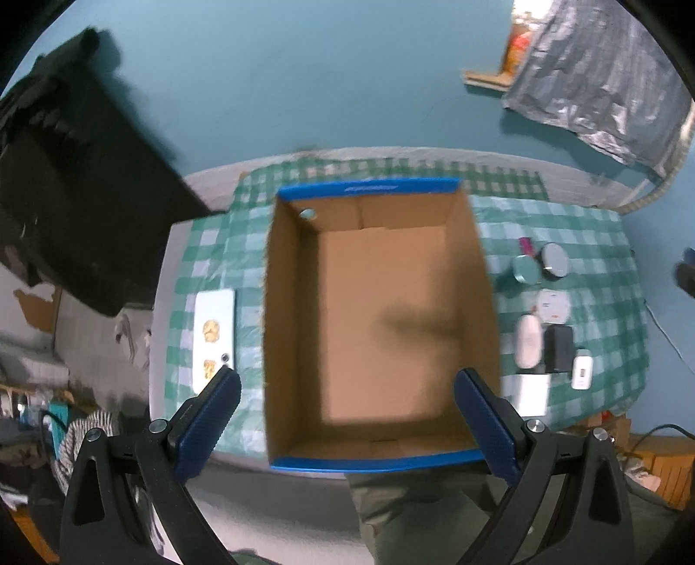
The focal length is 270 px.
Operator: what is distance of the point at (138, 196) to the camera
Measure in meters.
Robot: Estimated at 0.635 meters.
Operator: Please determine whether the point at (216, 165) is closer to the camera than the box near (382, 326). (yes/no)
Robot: No.
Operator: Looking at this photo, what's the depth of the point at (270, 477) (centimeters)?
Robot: Estimated at 87.5 centimeters.
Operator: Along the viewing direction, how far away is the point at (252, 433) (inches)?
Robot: Somewhere near 12.5 inches.
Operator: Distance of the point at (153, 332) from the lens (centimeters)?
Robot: Depth: 37.6 centimeters.
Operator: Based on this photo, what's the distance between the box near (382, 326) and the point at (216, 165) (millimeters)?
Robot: The distance is about 893 millimeters.
